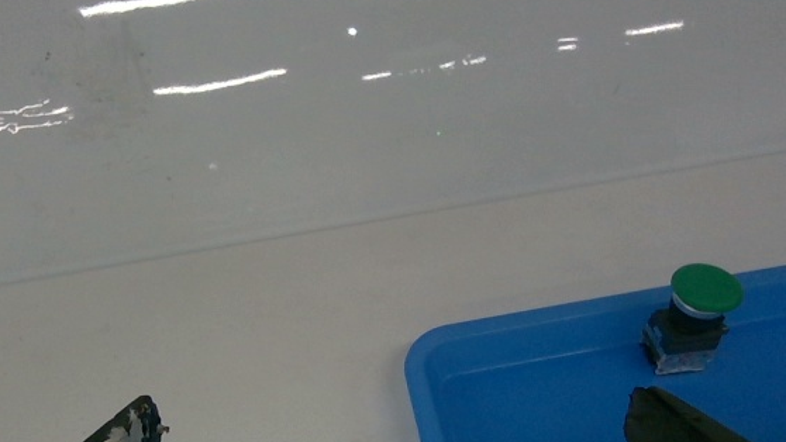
the blue tray at 476,413 L/R	Right
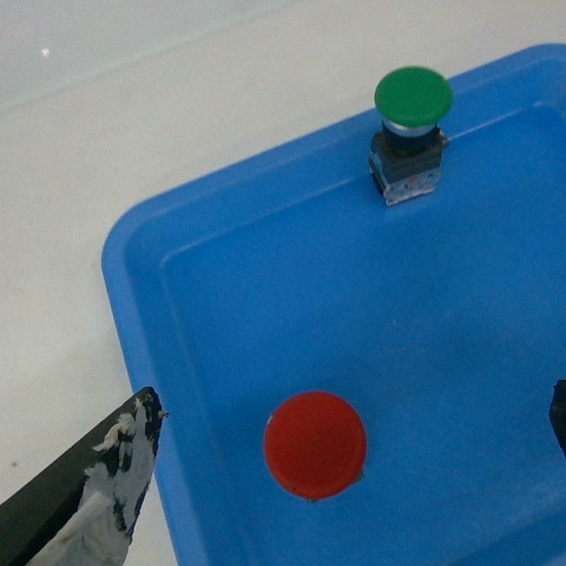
the tray L/R	Left
